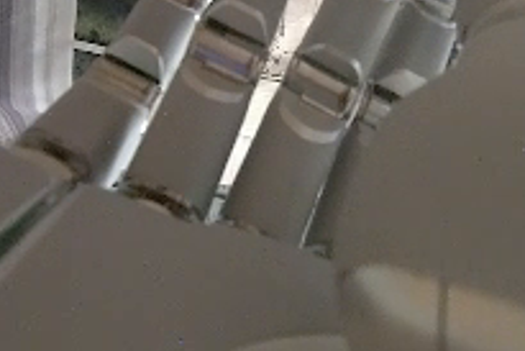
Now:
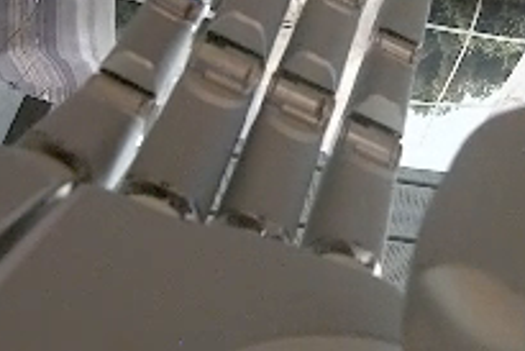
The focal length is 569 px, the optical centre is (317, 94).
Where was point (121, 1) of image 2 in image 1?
[78, 52]
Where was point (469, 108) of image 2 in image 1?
hidden
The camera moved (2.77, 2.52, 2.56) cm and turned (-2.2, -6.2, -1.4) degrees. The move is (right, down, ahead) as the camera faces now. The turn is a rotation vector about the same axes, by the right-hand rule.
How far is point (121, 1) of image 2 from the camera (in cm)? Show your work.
Same point in image 1: (78, 52)
Lens distortion: small, but non-square pixels can throw off triangulation
Depth ≈ 69.1 cm
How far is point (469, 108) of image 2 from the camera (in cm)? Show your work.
Same point in image 1: hidden, so can't triangulate
Depth ≈ 77.5 cm
